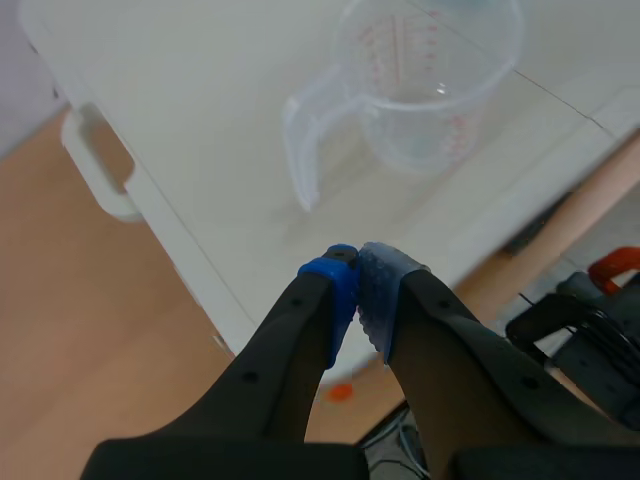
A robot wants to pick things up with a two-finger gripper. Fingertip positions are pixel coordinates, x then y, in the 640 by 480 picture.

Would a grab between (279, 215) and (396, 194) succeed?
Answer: No

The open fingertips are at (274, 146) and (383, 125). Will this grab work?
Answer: Yes

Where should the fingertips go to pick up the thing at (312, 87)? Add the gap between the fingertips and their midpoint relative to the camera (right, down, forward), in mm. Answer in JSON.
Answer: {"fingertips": [[272, 170], [371, 96]], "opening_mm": 74, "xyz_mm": [0, -67, 230]}

